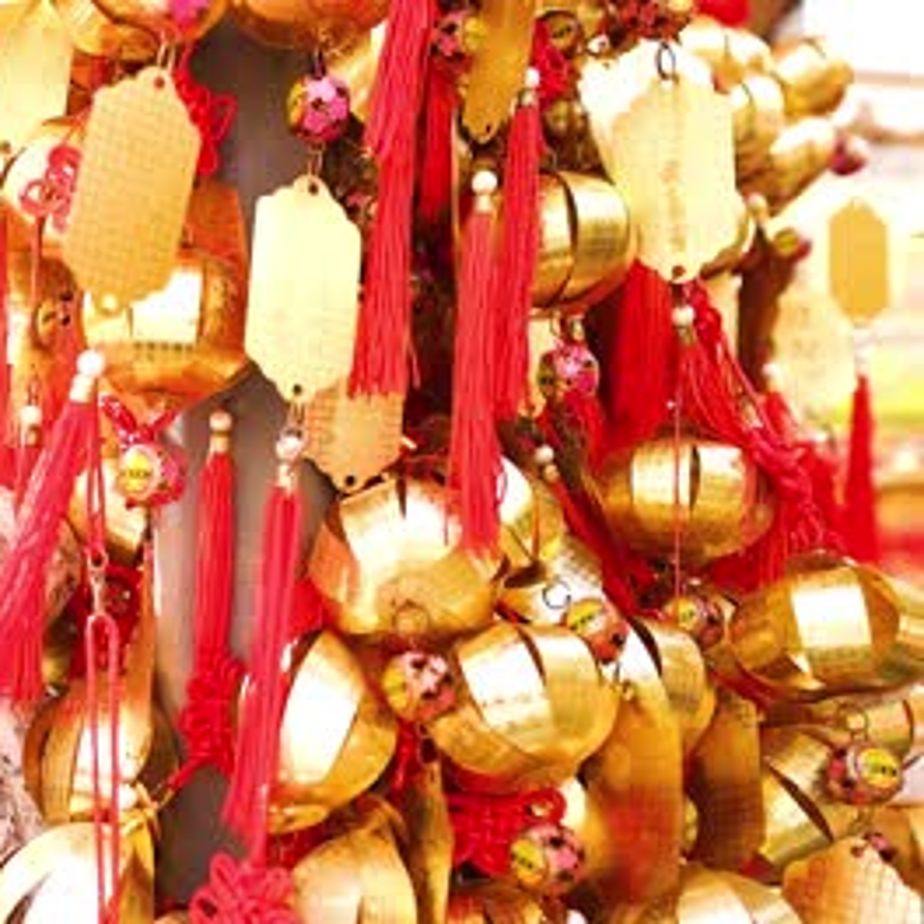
Which object has the greater depth, the engraved gold tag at pixel (x=131, y=187) or the hanging ornament at pixel (x=862, y=309)?
(1) the engraved gold tag
(2) the hanging ornament
-> (2)
How wide is the engraved gold tag at pixel (x=131, y=187) from the gripper's point of view? A rough figure will do.
-> 3 cm
The golden bell at pixel (x=327, y=736) — depth?
(1) 48 cm
(2) 76 cm
(3) 119 cm
-> (2)
Need to know how long the engraved gold tag at pixel (x=131, y=187) is before moving on.
(1) 11 cm
(2) 20 cm
(3) 6 cm
-> (3)
How far off is the red tassel at pixel (x=264, y=677) from whoever took this picture?
(1) 75 cm
(2) 368 cm
(3) 127 cm
(4) 216 cm
-> (1)
